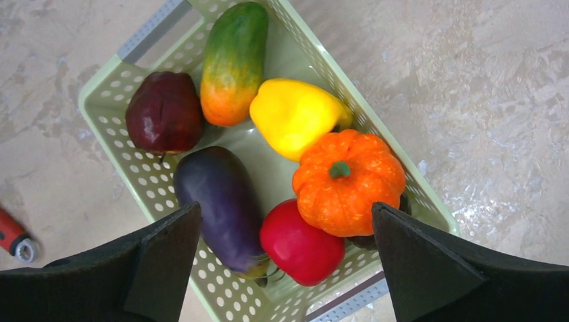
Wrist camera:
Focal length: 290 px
how far away is the point at x=260, y=29 from the point at x=256, y=85
(in centimeters)
Answer:
5.2 centimeters
how far away is the point at x=154, y=301 from the point at x=137, y=172
(in centimeters)
Answer:
21.0 centimeters
how far away is the point at x=501, y=184 from the point at x=336, y=270
(in centimeters)
Answer:
17.6 centimeters
Which of these is closer to the viewer: the point at x=256, y=85 or the point at x=154, y=301?
Answer:
the point at x=154, y=301
Tell me the distance between the camera and the point at x=260, y=29. (in centimeters)
Answer:
27.5 centimeters
Please tell me the depth of the point at x=143, y=135 as seen from the camera. (in centimeters)
Answer:
27.2 centimeters
Say the depth of the point at x=336, y=270. (in centimeters)
Answer:
28.0 centimeters
Tell me the distance from the viewpoint to the point at x=137, y=172. (in centimeters)
Answer:
27.9 centimeters
